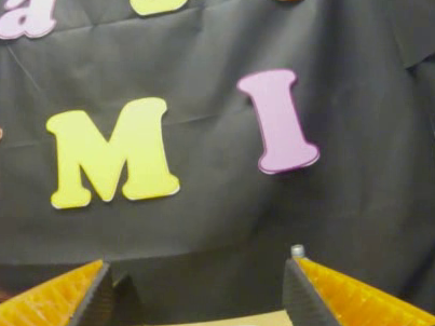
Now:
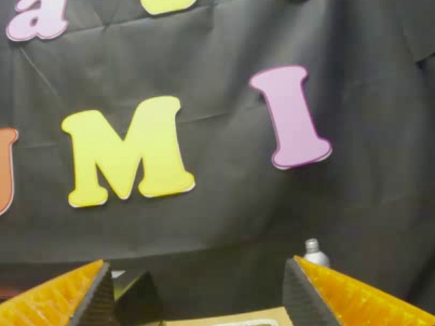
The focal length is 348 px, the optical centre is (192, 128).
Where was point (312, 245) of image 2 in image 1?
[298, 251]
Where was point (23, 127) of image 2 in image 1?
[7, 126]
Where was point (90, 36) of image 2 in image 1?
[77, 35]
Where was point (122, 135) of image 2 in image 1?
[107, 136]
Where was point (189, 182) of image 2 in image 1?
[173, 186]
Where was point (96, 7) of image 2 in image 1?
[85, 6]
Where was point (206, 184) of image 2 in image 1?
[191, 187]
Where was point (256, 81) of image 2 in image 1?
[244, 84]
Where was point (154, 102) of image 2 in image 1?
[141, 103]
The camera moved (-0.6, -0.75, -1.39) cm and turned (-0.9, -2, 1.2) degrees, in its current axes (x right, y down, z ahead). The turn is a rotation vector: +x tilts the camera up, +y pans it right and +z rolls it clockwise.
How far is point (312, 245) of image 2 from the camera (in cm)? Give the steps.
Match in image 1: (298, 251)
Lens distortion: too large to triangulate
Depth ~ 65.2 cm
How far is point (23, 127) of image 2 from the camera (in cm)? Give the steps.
Match in image 1: (7, 126)
Lens distortion: too large to triangulate
Depth ~ 100.0 cm
